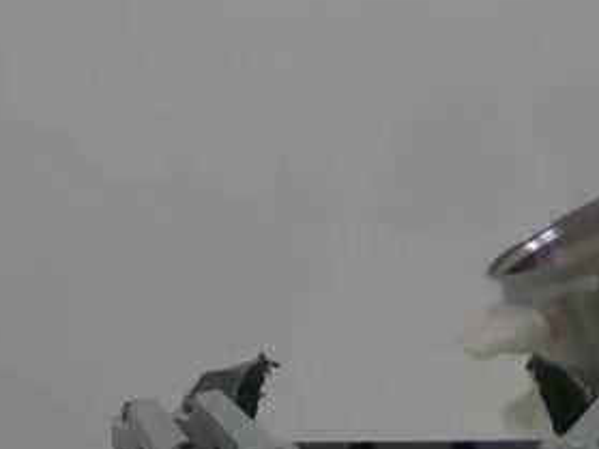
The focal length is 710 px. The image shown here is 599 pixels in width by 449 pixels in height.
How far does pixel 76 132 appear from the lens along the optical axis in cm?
70.8

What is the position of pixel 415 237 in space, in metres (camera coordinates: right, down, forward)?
(0.122, 0.013, 0.732)

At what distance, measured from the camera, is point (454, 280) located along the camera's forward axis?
0.73m

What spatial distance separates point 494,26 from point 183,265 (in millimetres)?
416

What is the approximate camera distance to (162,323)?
0.71 meters

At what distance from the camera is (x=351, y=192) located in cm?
72.9

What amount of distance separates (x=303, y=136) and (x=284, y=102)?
0.04 m

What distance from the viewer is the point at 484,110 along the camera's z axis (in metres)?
0.74

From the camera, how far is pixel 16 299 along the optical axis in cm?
70.1

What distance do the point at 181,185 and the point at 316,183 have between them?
13.5cm

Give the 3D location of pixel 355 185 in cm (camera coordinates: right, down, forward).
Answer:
(5.9, -4.0, 72.9)

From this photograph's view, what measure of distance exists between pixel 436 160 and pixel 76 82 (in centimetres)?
37.0

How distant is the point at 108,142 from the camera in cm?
71.0

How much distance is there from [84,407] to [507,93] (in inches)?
21.16

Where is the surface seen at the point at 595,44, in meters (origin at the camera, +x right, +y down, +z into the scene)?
(0.332, -0.202, 0.758)

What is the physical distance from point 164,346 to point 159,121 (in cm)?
22.3

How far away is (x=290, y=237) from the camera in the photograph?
723mm

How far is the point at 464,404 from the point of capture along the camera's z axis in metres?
0.73
